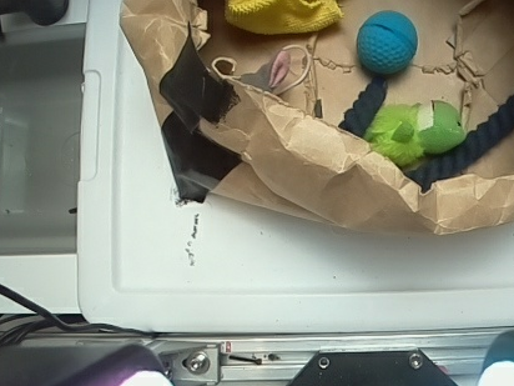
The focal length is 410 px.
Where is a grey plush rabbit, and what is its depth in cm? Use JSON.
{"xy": [268, 73], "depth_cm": 28.5}
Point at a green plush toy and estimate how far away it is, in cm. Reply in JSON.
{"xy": [414, 134], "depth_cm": 26.3}
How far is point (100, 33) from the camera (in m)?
0.301
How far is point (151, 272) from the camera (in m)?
0.287
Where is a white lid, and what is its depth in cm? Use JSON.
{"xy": [346, 280], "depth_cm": 28.5}
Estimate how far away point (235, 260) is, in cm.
28.7
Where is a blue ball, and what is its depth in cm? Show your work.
Pixel: (386, 40)
Edges: (386, 10), (386, 76)
Size in the image = 76 - 10 = 66 px
Real size ~ 4.2 cm
Depth = focal length * real size / size in the image = 410 * 4.2 / 66 = 26.1 cm
